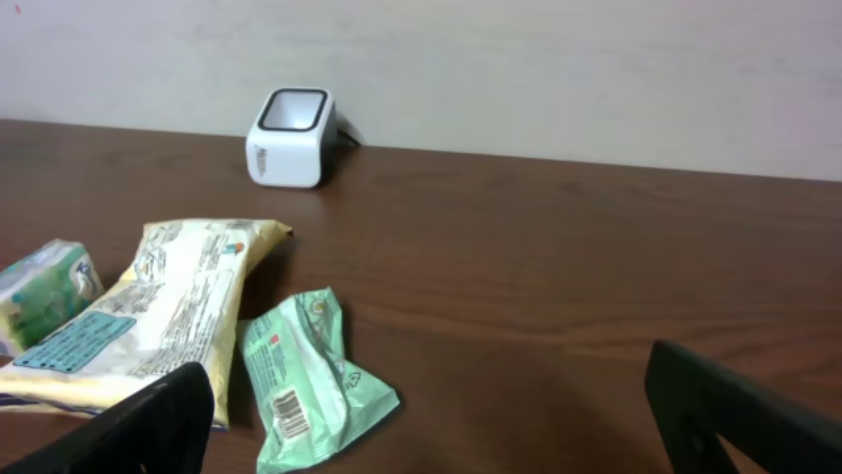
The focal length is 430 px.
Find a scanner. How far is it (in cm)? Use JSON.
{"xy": [292, 136], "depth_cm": 46.5}
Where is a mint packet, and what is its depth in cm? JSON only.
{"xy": [303, 382], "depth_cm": 23.6}
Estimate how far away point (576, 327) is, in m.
0.316
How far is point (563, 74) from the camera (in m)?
0.508
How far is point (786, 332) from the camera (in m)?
0.310
